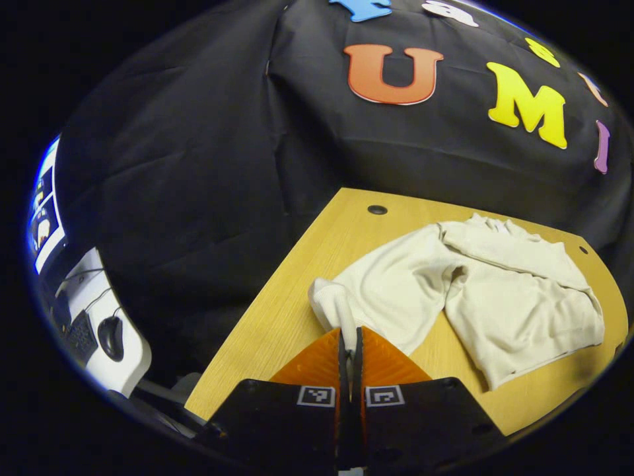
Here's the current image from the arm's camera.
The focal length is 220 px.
The camera's distance to pixel x=412, y=256 comes out to 31.0 cm.
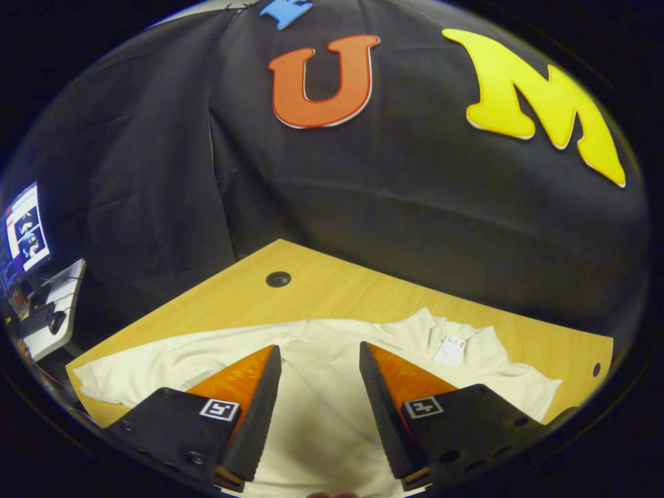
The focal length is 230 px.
The camera's distance to pixel x=182, y=360 comes out to 23.9 cm.
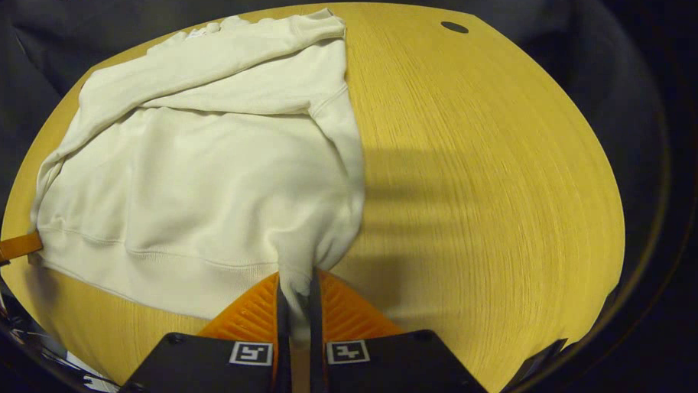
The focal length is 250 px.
The camera's distance to pixel x=185, y=177 comes out to 16.0 cm.
